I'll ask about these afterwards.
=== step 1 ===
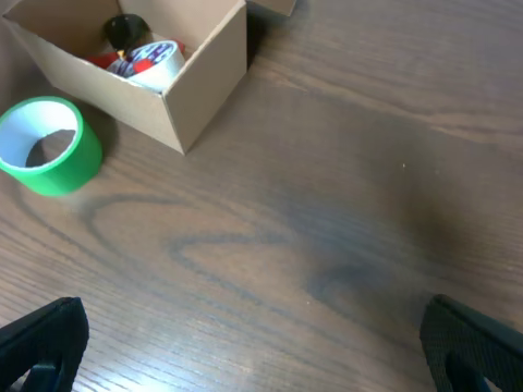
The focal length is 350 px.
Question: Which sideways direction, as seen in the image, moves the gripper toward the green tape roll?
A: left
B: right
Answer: A

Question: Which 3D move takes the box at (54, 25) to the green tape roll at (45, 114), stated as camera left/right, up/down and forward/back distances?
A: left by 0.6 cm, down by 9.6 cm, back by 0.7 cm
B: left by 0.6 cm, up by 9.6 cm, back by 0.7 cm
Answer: A

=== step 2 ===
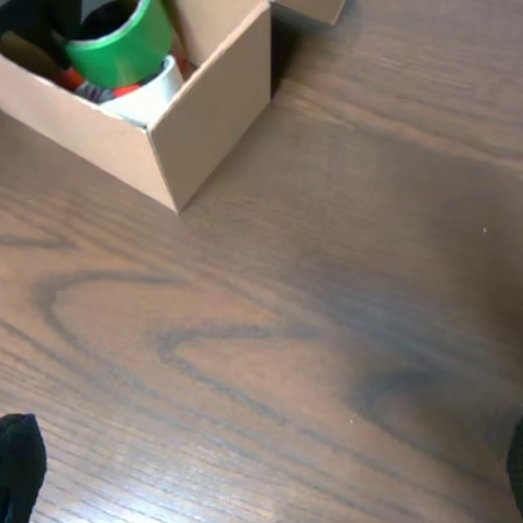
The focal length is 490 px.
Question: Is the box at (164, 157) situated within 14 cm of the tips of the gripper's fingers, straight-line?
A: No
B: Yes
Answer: A

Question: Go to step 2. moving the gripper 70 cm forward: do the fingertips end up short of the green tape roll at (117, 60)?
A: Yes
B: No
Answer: B

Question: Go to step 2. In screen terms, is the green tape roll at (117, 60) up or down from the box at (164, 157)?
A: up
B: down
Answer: A

